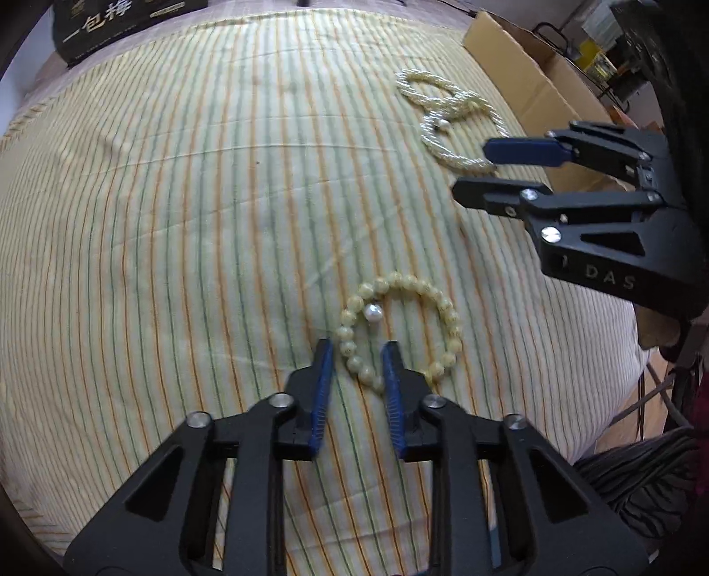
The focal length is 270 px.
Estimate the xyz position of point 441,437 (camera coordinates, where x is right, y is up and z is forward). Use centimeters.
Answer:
(2.2, -4.1, 6.0)

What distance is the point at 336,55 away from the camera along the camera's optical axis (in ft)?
0.547

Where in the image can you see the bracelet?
[399, 330]

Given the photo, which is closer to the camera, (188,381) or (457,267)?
(188,381)

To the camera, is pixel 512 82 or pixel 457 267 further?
pixel 512 82

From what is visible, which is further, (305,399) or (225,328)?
(225,328)

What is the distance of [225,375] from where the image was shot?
0.104 m

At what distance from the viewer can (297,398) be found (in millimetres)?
76

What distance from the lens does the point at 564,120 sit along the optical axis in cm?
14.5

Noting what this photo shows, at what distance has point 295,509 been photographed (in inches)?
3.66

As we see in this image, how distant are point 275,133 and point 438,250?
11.3cm

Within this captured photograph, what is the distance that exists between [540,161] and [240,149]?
17.3 centimetres

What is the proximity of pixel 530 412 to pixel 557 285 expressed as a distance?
0.091 m

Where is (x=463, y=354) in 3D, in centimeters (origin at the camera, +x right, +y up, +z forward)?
(5.6, -3.9, 13.0)

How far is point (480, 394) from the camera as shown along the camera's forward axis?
0.127 m

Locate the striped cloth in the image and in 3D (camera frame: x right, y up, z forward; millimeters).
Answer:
(177,221), at (-89, 29, 113)

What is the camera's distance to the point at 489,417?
4.91 inches

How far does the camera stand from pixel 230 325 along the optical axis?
0.360 feet

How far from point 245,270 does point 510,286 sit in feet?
0.483
